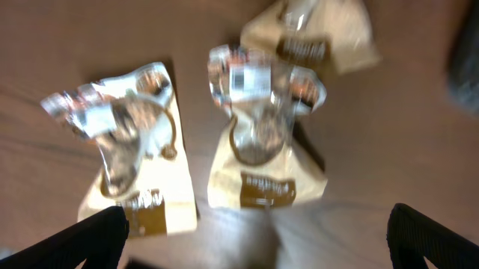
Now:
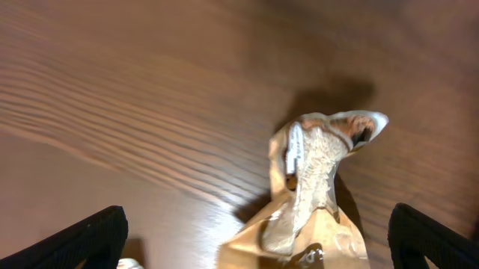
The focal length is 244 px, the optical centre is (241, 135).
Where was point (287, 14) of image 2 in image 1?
out of view
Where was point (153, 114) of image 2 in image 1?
out of view
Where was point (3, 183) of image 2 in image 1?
[48, 20]
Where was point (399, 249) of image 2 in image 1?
on the gripper
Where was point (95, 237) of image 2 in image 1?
on the gripper
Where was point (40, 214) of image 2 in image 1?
[80, 47]
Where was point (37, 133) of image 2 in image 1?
out of view
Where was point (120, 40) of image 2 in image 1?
out of view
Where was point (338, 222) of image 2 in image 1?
[340, 0]
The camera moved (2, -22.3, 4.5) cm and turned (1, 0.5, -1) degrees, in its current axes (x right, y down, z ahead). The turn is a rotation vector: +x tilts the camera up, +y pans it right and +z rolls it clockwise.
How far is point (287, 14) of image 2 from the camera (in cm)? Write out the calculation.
In image 1: out of view, so can't triangulate
Depth by eye ≈ 23.7 cm
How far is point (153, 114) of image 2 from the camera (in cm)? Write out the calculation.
In image 1: out of view, so can't triangulate
Depth by eye ≈ 26.5 cm
